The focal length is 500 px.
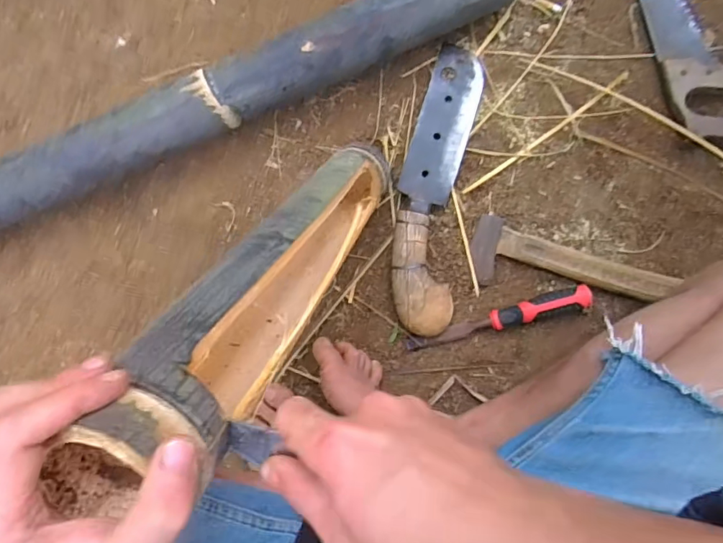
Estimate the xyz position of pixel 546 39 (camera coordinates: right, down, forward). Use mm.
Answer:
(250, -314, 678)

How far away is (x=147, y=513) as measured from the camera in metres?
0.20

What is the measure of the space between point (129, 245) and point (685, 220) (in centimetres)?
73.2

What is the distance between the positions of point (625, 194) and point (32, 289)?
0.80 meters

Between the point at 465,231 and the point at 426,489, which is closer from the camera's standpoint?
the point at 426,489

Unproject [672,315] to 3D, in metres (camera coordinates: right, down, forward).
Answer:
(0.263, 0.037, 0.425)

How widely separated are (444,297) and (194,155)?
390 mm

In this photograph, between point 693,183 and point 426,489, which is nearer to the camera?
point 426,489

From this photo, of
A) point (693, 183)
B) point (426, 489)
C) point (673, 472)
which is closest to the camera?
point (426, 489)

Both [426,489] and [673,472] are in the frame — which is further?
[673,472]

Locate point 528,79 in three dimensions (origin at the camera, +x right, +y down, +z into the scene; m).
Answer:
(0.223, -0.257, 0.670)

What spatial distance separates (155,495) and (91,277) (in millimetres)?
565

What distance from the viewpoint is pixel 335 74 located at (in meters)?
0.63

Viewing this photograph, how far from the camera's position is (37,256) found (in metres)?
0.68

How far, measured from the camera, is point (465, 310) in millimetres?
653

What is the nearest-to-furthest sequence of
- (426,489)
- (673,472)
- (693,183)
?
(426,489) → (673,472) → (693,183)

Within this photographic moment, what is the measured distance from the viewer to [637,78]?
666mm

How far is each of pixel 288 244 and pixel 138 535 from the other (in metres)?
0.22

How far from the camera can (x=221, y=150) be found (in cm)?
68.6

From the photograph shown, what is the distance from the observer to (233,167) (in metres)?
0.68

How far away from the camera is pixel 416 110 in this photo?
681mm

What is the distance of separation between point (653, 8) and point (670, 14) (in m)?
0.02

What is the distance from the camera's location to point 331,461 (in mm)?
217
